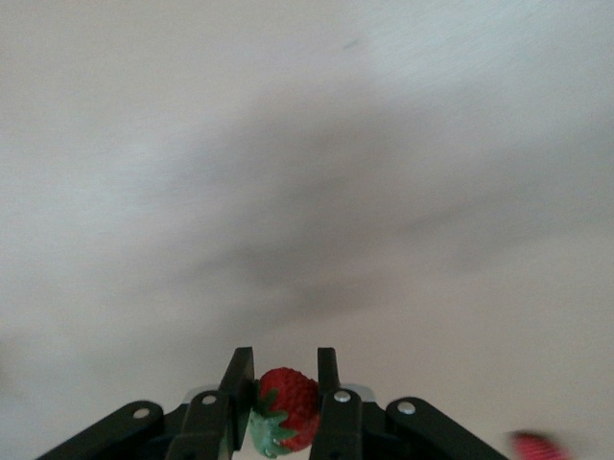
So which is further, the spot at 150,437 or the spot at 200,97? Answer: The spot at 200,97
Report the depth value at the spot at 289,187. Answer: 23.8 centimetres
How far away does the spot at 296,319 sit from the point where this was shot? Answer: 27.5 centimetres
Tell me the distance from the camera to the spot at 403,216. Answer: 23.1 centimetres
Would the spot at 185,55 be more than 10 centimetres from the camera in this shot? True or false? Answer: True
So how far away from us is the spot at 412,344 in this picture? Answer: 26.4 centimetres
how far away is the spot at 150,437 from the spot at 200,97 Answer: 18.9 centimetres
